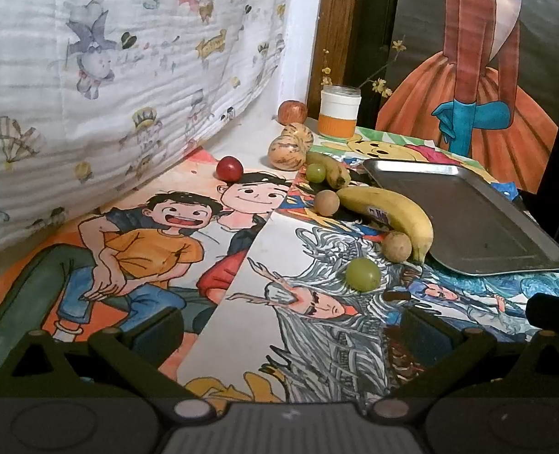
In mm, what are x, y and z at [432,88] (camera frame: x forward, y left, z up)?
(851, -439, 401)

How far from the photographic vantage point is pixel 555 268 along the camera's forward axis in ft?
0.926

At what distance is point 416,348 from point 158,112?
287 mm

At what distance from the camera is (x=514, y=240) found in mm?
346

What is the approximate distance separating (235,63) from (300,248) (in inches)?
12.72

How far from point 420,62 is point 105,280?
952 mm

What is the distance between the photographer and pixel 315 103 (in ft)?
2.479

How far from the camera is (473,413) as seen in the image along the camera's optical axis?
1.92 inches

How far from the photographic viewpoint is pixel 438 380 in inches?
2.56

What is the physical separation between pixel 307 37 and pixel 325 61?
0.073 m

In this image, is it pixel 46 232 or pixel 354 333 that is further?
pixel 46 232

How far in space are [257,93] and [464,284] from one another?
43.7cm

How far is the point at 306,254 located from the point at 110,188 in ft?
0.571

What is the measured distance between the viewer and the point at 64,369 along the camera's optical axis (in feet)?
0.203

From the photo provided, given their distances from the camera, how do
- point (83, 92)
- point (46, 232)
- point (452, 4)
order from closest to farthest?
point (83, 92), point (46, 232), point (452, 4)

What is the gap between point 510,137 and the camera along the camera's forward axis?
0.841 m

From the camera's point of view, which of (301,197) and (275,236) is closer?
(275,236)

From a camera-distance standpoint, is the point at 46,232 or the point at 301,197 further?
the point at 301,197

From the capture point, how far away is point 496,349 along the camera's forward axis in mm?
79

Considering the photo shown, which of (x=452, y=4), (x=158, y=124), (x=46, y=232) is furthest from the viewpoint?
(x=452, y=4)

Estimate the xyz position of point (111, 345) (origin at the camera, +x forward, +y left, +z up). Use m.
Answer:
(0.079, 0.045, -0.031)

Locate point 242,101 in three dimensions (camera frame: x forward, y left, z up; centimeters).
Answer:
(48.5, 5.6, 18.9)

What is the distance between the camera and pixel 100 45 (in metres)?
0.197
